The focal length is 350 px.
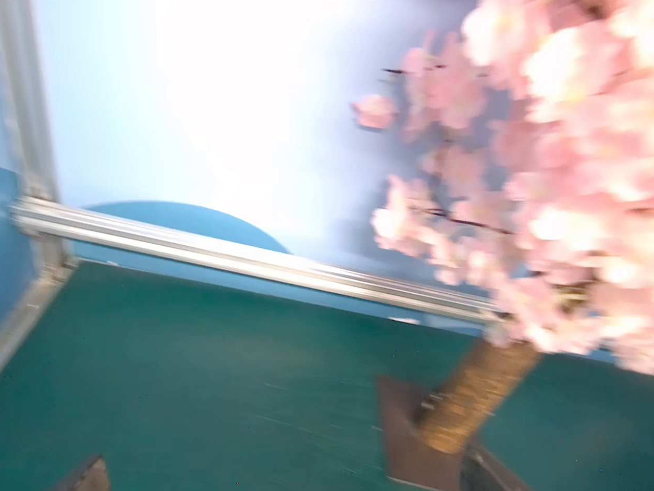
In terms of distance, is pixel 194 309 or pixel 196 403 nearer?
pixel 196 403

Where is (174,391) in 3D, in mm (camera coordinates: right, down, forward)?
(-179, 158, 388)

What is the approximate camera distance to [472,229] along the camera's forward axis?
0.390 m

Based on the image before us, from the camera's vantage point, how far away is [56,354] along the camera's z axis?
369 mm

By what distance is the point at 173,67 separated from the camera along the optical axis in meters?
0.379

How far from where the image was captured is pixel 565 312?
0.305 metres

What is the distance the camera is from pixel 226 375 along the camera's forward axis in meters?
0.424

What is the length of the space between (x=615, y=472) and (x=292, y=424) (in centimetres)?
44.8

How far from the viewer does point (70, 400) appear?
340 mm

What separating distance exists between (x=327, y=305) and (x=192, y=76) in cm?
36.7

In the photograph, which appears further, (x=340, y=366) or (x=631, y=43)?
(x=340, y=366)

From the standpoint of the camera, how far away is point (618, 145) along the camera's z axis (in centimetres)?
21.3

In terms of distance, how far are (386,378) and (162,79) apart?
0.462 m

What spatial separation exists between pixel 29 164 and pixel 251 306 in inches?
13.43

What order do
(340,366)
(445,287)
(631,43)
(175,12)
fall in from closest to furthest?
(631,43) → (175,12) → (340,366) → (445,287)

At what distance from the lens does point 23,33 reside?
33.5 cm

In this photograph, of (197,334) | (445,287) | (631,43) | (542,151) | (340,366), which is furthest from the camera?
(445,287)

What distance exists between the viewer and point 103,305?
1.423 feet

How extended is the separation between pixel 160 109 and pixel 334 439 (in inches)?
16.62

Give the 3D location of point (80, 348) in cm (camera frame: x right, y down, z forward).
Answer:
(-29.4, 11.5, 38.3)

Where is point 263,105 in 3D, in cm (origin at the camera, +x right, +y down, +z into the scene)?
(-7.8, -15.6, 41.1)

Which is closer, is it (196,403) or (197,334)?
(196,403)

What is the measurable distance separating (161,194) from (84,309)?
0.566ft
